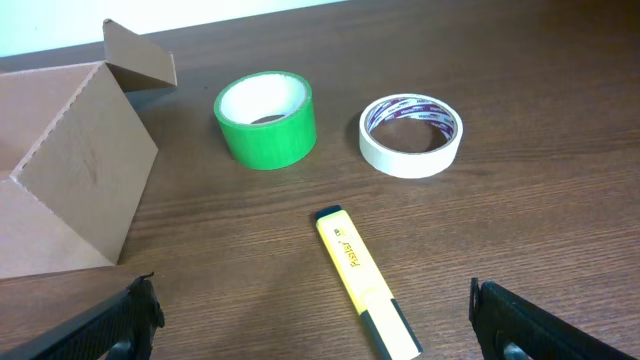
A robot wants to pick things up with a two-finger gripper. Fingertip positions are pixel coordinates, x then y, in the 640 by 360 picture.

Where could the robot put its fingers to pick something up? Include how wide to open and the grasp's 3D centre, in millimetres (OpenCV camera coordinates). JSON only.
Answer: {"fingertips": [[350, 132], [382, 136]], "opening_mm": 31, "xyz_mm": [47, -43, 315]}

